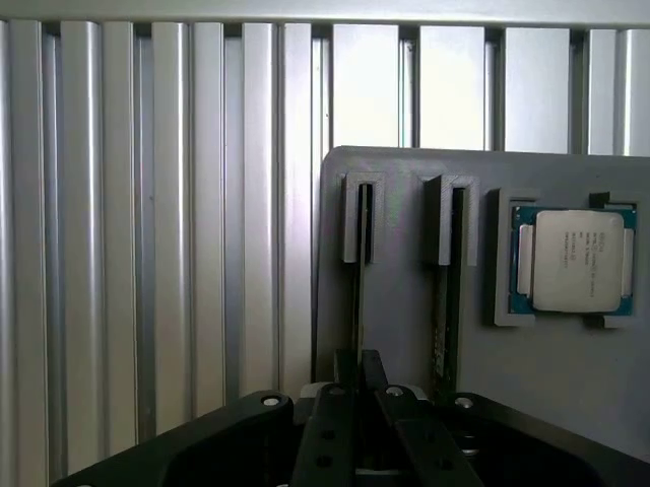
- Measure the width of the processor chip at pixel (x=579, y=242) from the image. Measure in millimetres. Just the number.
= 37
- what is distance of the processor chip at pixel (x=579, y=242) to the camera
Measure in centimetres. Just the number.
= 16
